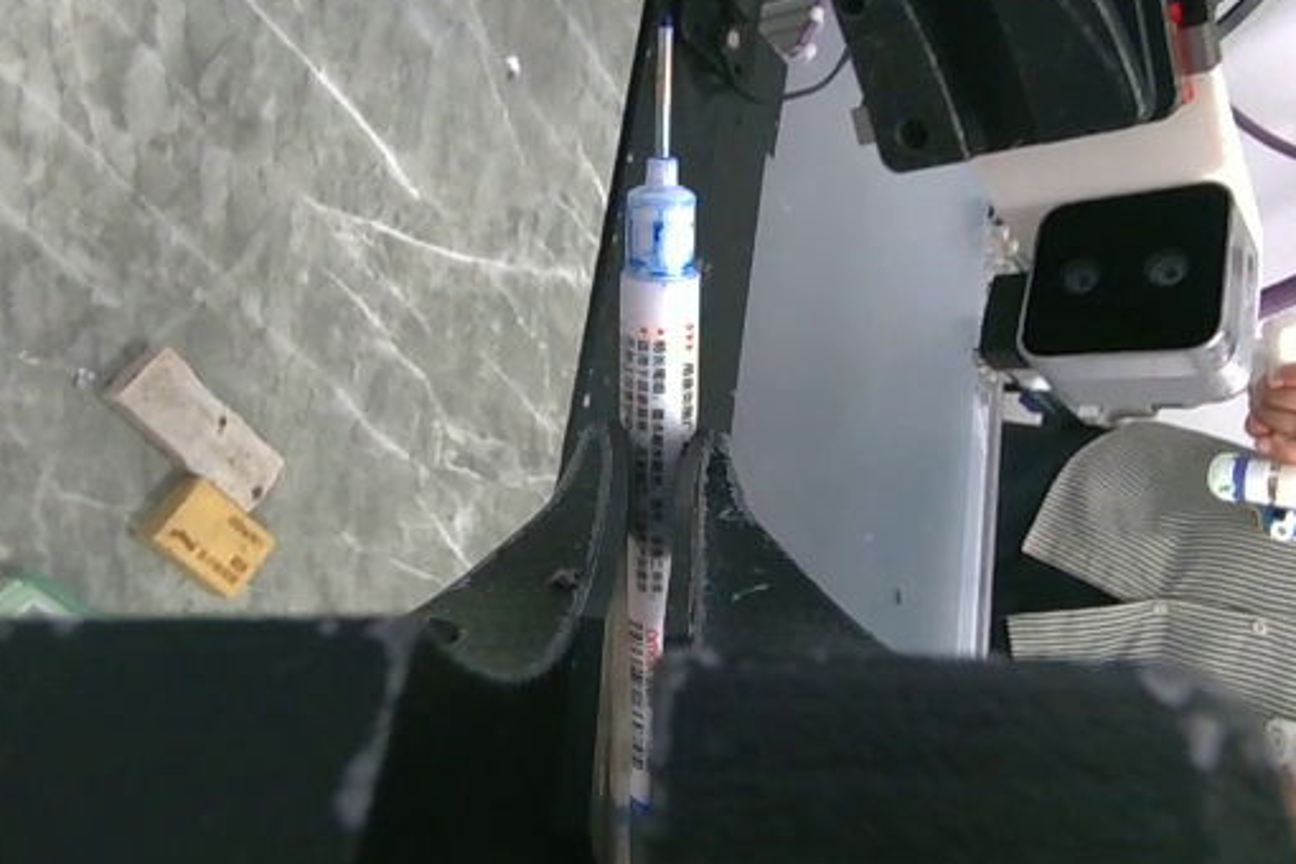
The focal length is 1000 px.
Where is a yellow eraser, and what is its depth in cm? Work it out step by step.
Pixel: (196, 529)
Edge pixels: (163, 500), (255, 569)
Span in the image = sqrt((255 - 163)^2 + (569 - 500)^2) = 115 px
True span: about 3.4 cm
Depth = focal length * true span / span in the image = 1000 * 3.4 / 115 = 29.6 cm
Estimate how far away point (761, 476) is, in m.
0.570
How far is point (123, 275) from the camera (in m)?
0.287
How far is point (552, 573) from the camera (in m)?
0.090
